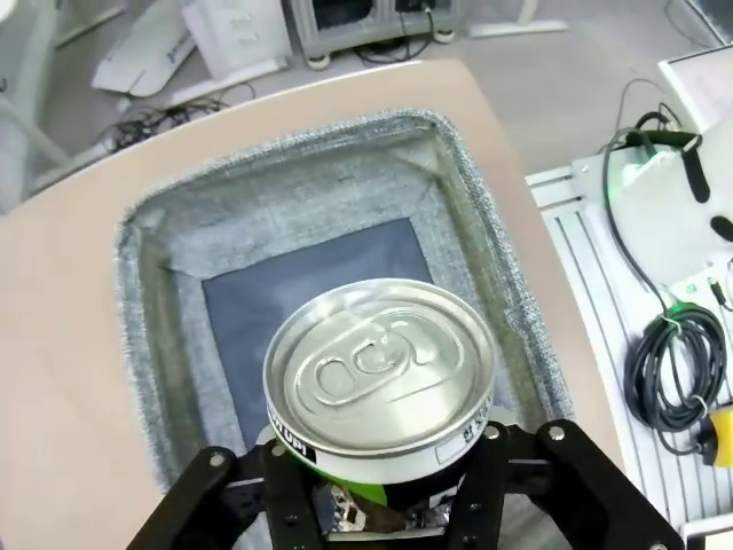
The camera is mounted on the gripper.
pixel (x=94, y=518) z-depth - 9.9 in
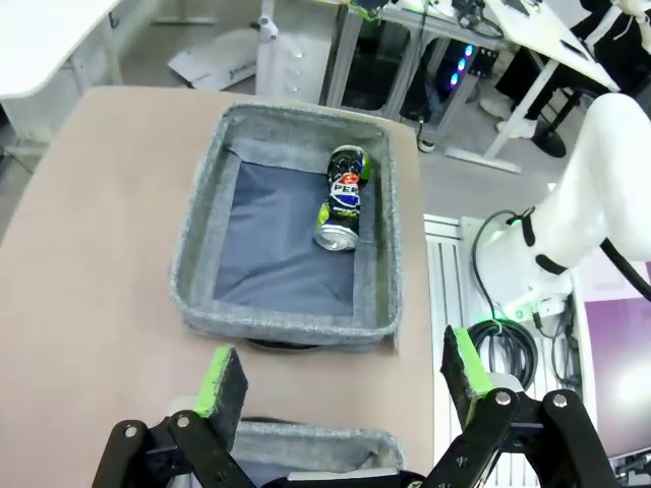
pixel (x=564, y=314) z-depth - 21.6 in
